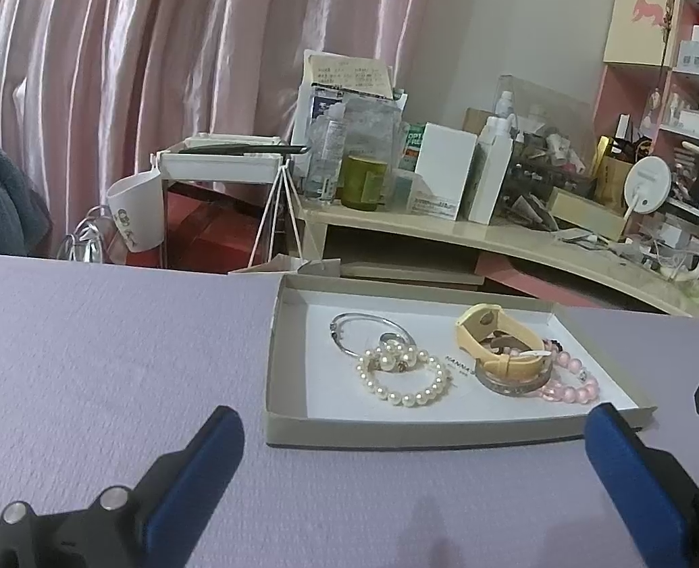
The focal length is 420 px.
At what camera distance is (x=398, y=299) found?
0.40 m

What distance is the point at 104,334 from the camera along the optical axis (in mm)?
294

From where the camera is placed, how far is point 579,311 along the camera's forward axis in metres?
0.48

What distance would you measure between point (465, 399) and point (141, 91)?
3.176ft

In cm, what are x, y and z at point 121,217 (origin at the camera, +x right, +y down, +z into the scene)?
(-34.7, -10.0, 55.3)

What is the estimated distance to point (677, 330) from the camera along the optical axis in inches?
18.60

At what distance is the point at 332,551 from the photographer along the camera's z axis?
0.17m

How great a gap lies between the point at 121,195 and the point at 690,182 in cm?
127.8

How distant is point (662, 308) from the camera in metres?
0.63

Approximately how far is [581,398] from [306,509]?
23.7 cm

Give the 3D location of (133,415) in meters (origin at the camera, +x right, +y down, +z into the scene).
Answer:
(-0.139, 0.079, 0.228)

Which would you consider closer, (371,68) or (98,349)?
(98,349)

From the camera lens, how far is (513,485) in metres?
0.21

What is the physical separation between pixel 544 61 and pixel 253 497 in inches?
51.28

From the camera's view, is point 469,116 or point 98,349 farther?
point 469,116

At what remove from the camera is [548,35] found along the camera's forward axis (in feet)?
3.24

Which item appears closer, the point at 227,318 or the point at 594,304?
the point at 227,318

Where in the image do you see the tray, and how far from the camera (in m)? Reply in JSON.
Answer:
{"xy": [418, 434], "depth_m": 0.231}
